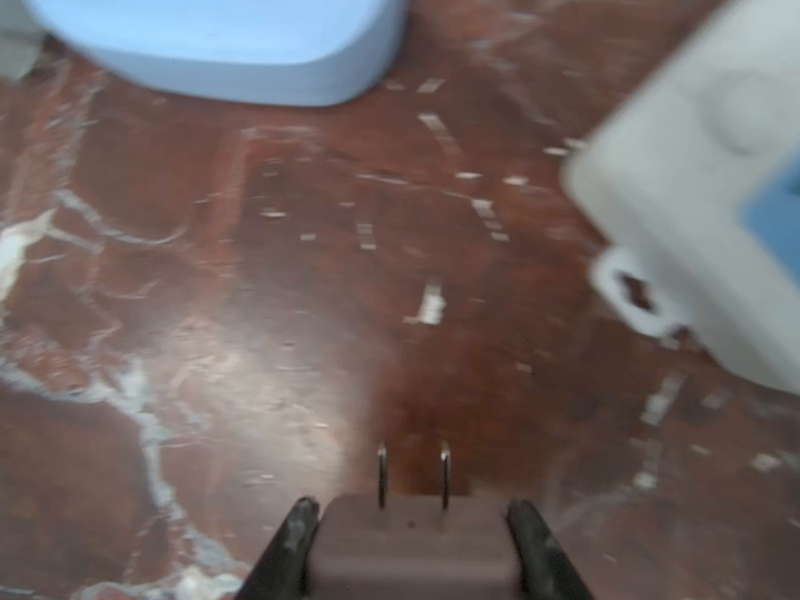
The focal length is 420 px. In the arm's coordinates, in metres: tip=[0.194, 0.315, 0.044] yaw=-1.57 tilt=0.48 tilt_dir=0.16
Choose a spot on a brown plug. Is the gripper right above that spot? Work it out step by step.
Brown plug: at (416, 553)
Spot straight below the gripper: (401, 518)
Offset right in the image ~ 0.005 m
Offset up in the image ~ 0.004 m
Image right, in the arm's axes = (cos(yaw), sin(yaw)) = (cos(-1.57), sin(-1.57)) = (0.001, -1.000)
Image up, in the arm's axes = (-sin(yaw), cos(yaw)) = (1.000, 0.001)
Move = offset right * image right + offset up * image up = 0.005 * (0.001, -1.000) + 0.004 * (1.000, 0.001) = (0.004, -0.005) m
New position = tip + move = (0.194, 0.315) + (0.004, -0.005) = (0.198, 0.310) m
Length of the move = sqrt(0.004**2 + (-0.005)**2) = 0.006 m
Lined up (within 0.02 m)? 0.006 < 0.02, so yes
